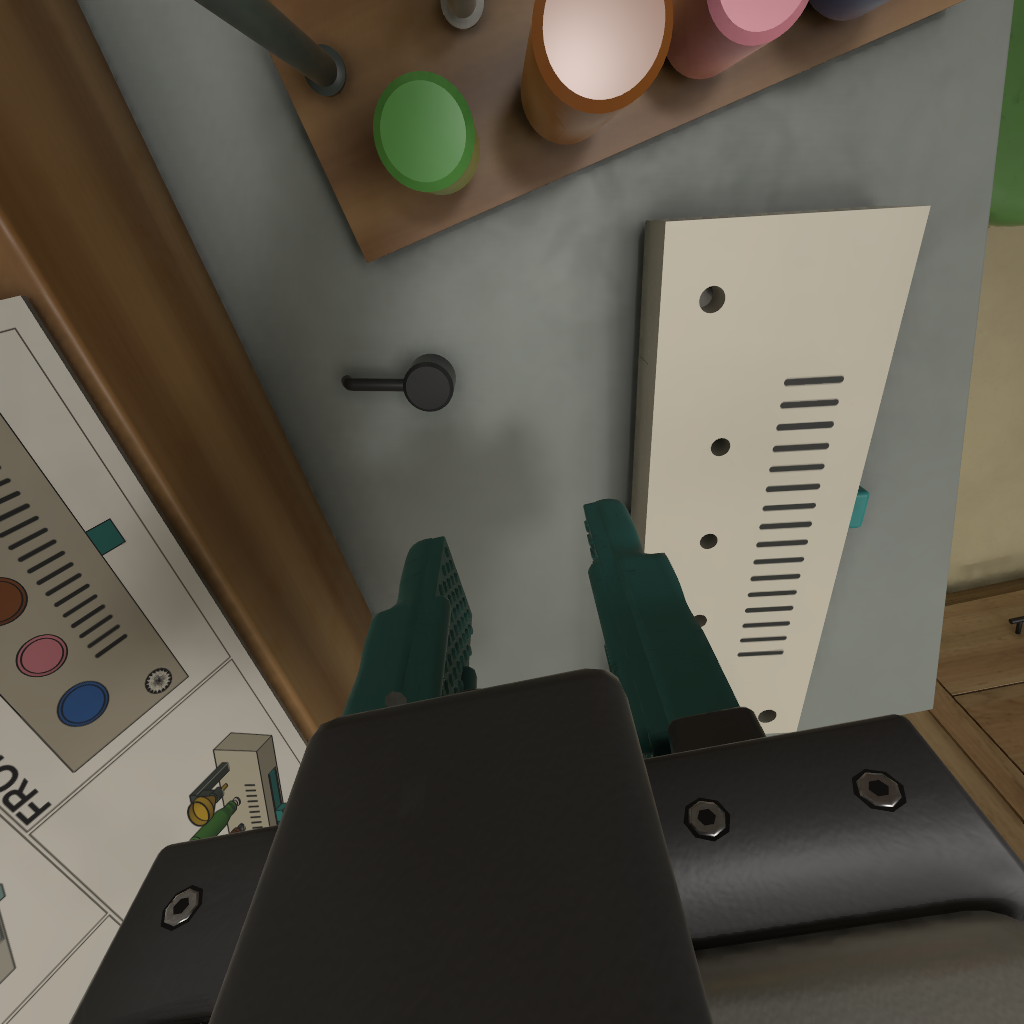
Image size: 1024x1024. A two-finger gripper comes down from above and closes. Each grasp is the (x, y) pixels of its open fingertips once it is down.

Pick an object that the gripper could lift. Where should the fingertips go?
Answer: [[407, 345], [422, 415]]

